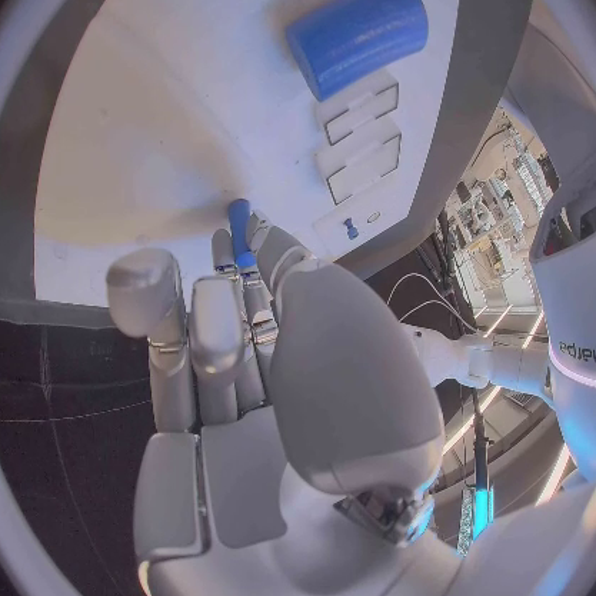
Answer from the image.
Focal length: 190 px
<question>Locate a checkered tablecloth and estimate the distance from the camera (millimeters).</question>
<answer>Can't see any checkered tablecloth.</answer>
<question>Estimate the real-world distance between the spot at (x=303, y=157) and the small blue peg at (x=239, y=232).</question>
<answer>About 67 mm.</answer>
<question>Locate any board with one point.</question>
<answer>(x=180, y=117)</answer>
